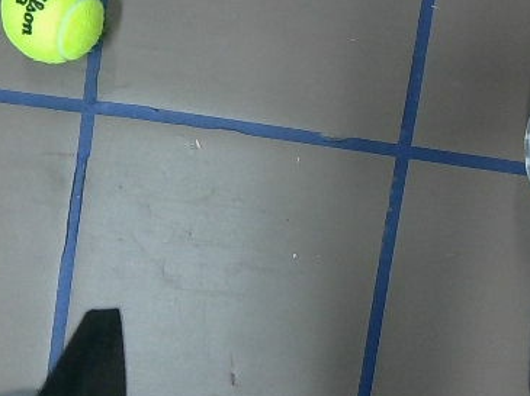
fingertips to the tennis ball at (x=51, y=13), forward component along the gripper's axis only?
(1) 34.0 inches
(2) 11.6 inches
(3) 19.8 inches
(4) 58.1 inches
2
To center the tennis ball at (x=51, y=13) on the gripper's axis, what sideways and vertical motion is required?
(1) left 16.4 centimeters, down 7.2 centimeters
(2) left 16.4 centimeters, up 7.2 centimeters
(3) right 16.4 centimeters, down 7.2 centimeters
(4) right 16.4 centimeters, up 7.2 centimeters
2
